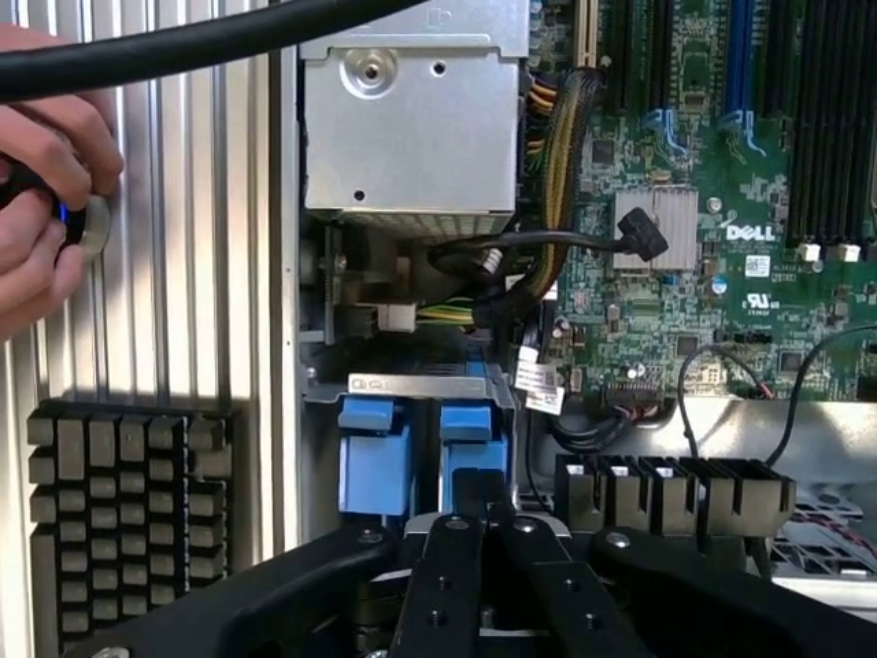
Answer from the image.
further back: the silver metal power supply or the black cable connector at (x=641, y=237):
the black cable connector
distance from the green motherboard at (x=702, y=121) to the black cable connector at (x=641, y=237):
10.4 centimetres
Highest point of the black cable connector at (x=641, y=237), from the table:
8.7 centimetres
